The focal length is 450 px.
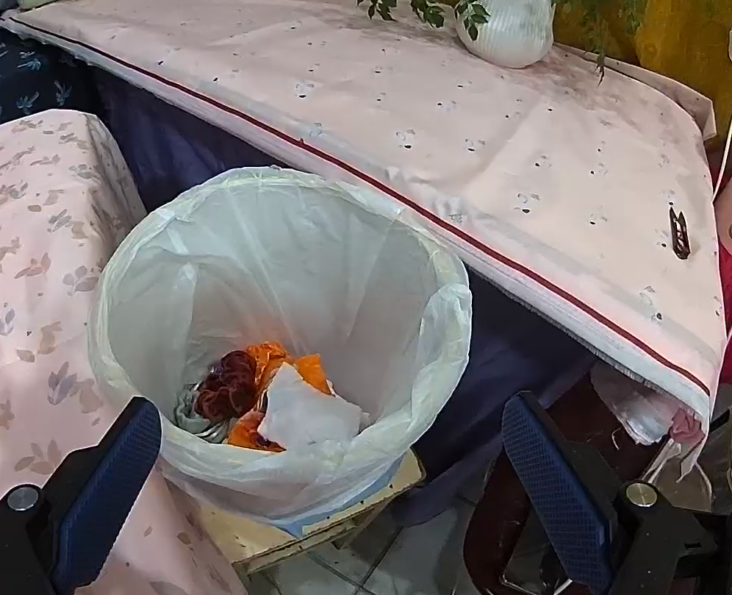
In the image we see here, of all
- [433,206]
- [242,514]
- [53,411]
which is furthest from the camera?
[433,206]

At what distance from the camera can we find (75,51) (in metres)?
0.528

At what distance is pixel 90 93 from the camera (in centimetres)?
74.8

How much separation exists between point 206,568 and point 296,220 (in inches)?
11.41

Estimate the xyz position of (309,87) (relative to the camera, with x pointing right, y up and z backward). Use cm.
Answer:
(-5.8, 22.1, -44.4)

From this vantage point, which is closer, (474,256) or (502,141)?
(474,256)

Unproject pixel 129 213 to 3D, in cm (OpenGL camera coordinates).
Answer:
(-28.4, 10.0, -49.2)

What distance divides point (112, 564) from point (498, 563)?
0.430 meters

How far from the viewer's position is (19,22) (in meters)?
0.612

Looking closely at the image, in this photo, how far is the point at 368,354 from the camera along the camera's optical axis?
0.444 metres

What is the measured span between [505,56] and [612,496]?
0.683m

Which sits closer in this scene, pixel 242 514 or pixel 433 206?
pixel 242 514

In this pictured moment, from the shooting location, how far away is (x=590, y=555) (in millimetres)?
66

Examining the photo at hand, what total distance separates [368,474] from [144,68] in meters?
0.515

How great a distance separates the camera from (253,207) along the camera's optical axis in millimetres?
380

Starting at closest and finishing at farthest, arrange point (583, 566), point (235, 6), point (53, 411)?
point (583, 566)
point (53, 411)
point (235, 6)

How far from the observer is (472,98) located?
50.6 cm

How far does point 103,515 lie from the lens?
2.84 inches

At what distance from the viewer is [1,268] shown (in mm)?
276

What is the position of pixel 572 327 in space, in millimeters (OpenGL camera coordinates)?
(154, -23, -315)

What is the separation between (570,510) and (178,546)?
0.679 ft

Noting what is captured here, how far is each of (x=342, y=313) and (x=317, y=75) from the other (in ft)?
0.906
